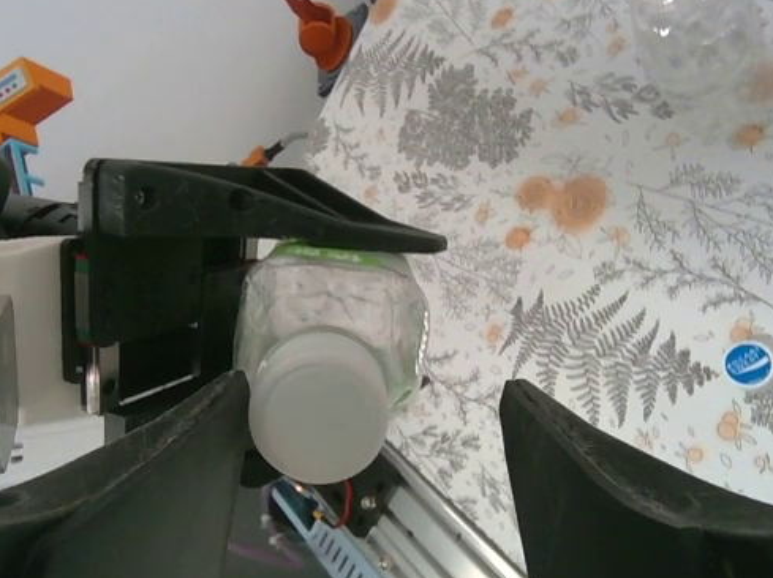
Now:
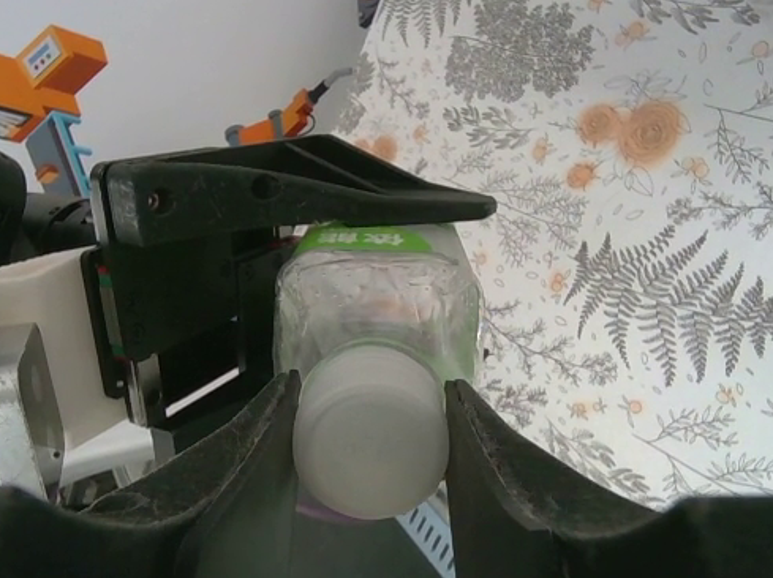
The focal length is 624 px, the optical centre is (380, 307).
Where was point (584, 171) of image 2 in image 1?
[521, 234]
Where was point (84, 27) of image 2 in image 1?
[54, 63]
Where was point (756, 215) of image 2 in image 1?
[669, 278]
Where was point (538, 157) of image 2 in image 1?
[480, 220]
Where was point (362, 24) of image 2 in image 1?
[321, 93]
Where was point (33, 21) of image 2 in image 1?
[5, 51]
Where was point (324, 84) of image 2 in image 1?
[280, 144]
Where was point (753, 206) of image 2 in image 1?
[667, 270]
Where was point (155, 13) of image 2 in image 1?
[126, 59]
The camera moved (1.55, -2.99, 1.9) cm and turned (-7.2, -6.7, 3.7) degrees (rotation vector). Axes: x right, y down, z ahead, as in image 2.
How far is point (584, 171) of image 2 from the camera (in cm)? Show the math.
In image 1: (521, 234)
Lens distortion: small
Corrected for the turn = (521, 234) rotated by (7.2, 6.7, -3.7) degrees = (597, 137)
Disparity in y = 137 − 171 = -34 px
Pixels from centre = 137 − 307 = -170 px
Depth = (focal length × move down − pixels from centre × move ahead) ÷ disparity = (624 × (-2.99) − (-170) × 1.9) ÷ (-34) = (-1865.76 − (-323)) ÷ (-34) = -1542.76 ÷ (-34) = 45.4 cm
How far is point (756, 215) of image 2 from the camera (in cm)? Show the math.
In image 1: (669, 278)
Lens distortion: small
Corrected for the turn = (669, 278) rotated by (7.2, 6.7, -3.7) degrees = (764, 171)
Disparity in y = 171 − 215 = -44 px
Pixels from centre = 171 − 307 = -136 px
Depth = (focal length × move down − pixels from centre × move ahead) ÷ disparity = (624 × (-2.99) − (-136) × 1.9) ÷ (-44) = (-1865.76 − (-258.4)) ÷ (-44) = -1607.36 ÷ (-44) = 36.5 cm
